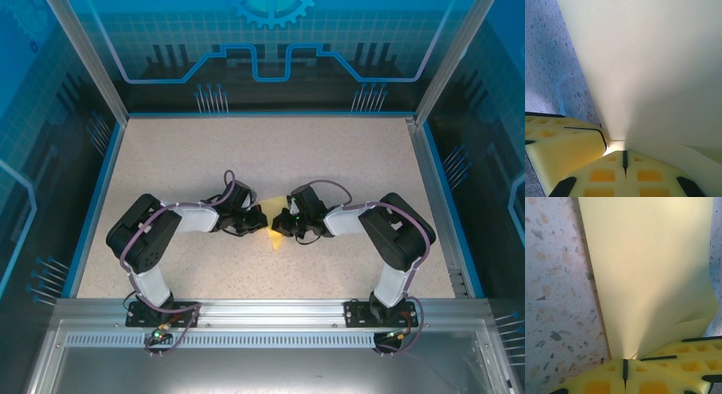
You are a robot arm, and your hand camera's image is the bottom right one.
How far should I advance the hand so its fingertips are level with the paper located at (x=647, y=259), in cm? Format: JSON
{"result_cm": 2.4}

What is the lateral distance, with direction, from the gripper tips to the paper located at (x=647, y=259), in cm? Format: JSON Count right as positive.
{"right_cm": 1.0}

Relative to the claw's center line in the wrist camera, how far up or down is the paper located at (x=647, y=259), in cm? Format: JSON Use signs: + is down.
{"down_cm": -5.0}

